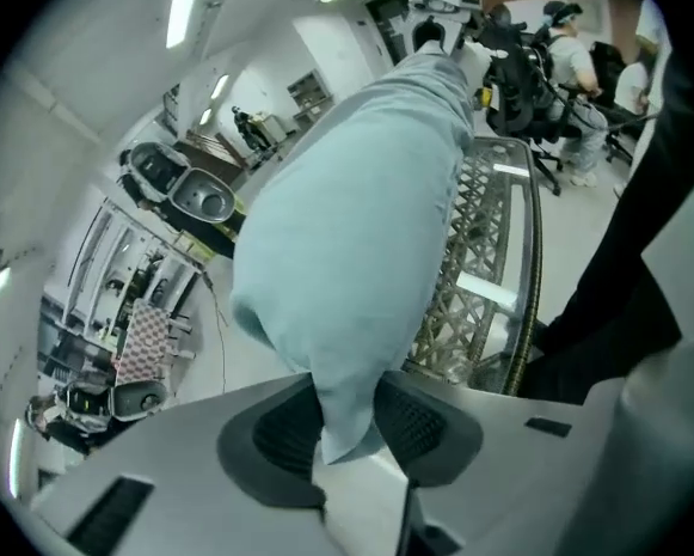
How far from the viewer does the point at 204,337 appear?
1.648 metres

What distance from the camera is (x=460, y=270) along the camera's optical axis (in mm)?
229

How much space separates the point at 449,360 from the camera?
181 millimetres

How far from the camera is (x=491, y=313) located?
7.21 inches

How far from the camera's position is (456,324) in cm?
19.8

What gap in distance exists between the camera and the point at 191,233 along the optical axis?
1175 millimetres

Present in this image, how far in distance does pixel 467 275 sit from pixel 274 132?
5.501 meters

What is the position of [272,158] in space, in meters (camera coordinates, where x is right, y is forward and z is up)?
(-1.562, 3.272, 2.518)

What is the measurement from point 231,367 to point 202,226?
115.2 centimetres

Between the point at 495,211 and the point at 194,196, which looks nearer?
the point at 495,211

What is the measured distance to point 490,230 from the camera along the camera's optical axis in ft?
0.771

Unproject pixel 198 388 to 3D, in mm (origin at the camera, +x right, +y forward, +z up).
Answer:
(-1492, 1335, -1086)

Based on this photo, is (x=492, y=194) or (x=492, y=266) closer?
(x=492, y=266)

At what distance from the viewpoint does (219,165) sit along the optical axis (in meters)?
4.321

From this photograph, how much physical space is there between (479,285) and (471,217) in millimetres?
131

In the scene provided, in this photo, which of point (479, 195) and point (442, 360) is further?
point (479, 195)
